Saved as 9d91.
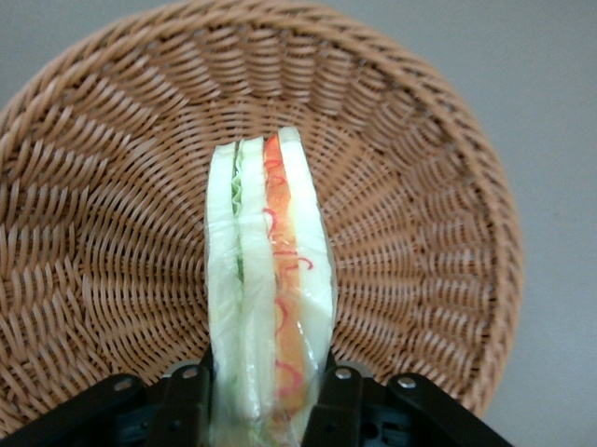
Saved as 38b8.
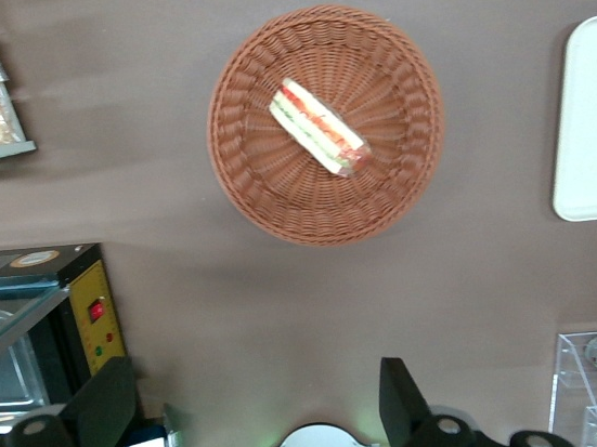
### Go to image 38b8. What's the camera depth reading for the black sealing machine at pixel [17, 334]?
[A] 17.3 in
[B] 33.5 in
A

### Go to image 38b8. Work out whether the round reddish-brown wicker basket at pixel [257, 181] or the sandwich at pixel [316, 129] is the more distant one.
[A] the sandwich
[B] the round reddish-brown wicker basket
B

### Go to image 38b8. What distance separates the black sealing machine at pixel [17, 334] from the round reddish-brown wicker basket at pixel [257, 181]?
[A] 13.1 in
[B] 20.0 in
A

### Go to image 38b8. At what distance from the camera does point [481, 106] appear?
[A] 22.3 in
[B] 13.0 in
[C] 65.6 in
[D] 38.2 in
A

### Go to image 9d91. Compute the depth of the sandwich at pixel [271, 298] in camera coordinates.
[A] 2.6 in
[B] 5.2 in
B

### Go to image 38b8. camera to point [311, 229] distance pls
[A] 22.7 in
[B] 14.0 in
A

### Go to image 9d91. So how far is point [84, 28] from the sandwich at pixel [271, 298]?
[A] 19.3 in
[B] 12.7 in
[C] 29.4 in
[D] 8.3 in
D

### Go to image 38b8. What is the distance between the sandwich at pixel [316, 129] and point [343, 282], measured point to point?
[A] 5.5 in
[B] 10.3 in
B

